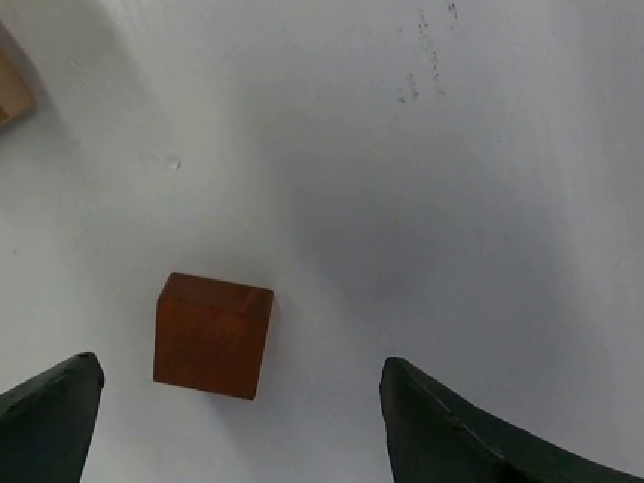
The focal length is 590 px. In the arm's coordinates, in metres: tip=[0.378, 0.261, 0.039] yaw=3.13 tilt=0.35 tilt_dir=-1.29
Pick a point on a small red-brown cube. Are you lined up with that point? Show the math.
Small red-brown cube: pixel (211, 335)
Spot straight below the gripper: (243, 343)
Gap right in the picture ≈ -0.008 m
Gap up in the picture ≈ 0.002 m
Picture right, in the arm's axes = (cos(yaw), sin(yaw)) = (cos(3.13), sin(3.13)) = (-1.000, 0.012)
Picture up, in the arm's axes = (-sin(yaw), cos(yaw)) = (-0.012, -1.000)
Move = gap right × picture right + gap up × picture up = -0.008 × (-1.000, 0.012) + 0.002 × (-0.012, -1.000) = (0.008, -0.002) m
Goal = tip + move = (0.378, 0.261) + (0.008, -0.002) = (0.386, 0.259) m
Length of the move = √(0.008² + (-0.002)²) = 0.008 m
Lined up (within 0.02 m)? 0.008 < 0.02, so yes
